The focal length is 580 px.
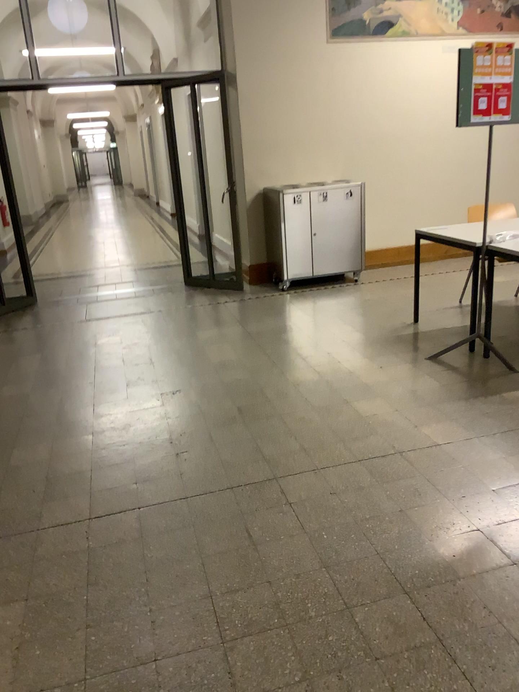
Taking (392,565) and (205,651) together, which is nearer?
(205,651)

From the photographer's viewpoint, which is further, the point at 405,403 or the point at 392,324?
the point at 392,324

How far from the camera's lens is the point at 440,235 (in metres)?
3.90

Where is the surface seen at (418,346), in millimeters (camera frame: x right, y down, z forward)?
(1109, 53, 3977)

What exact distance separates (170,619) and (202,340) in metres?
2.77

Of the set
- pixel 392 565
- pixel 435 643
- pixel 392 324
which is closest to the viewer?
pixel 435 643

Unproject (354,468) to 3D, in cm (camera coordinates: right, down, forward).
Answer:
(43, 58, 257)

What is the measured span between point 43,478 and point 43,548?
553 mm

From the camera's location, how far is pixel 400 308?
16.1 feet

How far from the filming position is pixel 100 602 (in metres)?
1.90

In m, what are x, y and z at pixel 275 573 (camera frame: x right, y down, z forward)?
(0.06, 0.80, 1.97)

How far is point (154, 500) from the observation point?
2.45 metres

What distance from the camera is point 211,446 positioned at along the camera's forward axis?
113 inches

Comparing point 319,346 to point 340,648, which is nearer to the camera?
point 340,648

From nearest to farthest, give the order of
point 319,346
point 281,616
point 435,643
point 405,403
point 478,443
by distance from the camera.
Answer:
point 435,643, point 281,616, point 478,443, point 405,403, point 319,346

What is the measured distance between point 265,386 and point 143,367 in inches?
37.4

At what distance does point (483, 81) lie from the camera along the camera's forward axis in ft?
10.7

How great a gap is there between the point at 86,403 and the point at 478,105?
9.44ft

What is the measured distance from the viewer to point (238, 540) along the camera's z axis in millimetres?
2150

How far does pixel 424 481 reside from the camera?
241cm

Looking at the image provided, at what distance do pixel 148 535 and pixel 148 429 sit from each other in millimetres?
919

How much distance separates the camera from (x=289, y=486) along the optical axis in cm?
247

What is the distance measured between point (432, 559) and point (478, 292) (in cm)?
208
